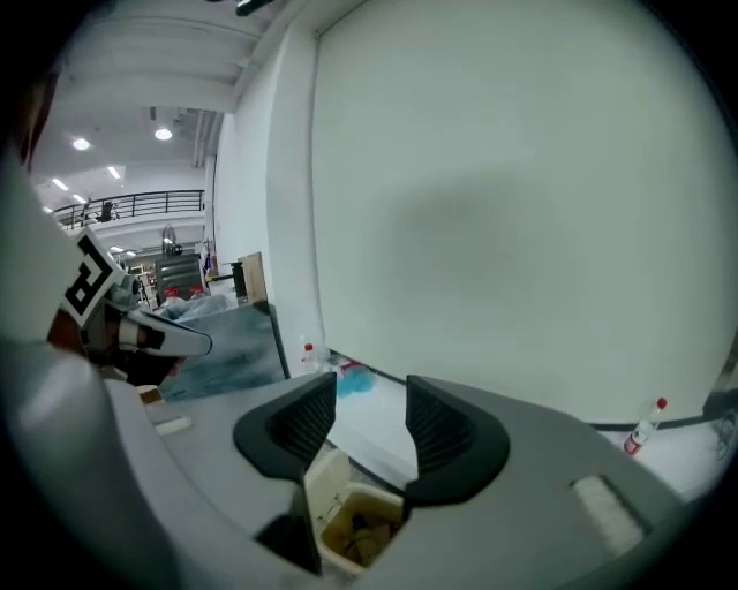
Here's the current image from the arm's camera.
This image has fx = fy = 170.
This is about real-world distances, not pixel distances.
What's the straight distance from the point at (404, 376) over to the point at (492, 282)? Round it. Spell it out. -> forty-four centimetres
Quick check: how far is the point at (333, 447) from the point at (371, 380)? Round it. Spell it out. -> forty-one centimetres
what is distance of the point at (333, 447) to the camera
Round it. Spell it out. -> sixty-seven centimetres
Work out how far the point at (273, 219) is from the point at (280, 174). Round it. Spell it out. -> twenty centimetres
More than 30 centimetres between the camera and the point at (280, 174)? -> yes
